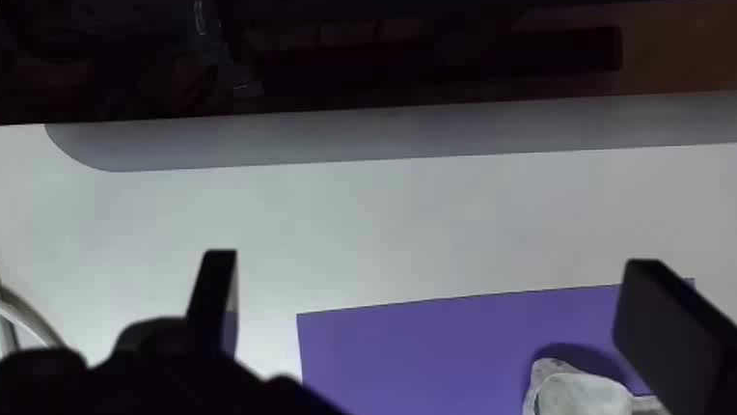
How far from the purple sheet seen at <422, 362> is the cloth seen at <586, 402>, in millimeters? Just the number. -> 102
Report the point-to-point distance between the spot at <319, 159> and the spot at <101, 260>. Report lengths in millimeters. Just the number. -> 161
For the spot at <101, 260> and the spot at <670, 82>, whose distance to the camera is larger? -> spot at <670, 82>
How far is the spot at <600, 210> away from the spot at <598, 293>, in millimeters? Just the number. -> 54
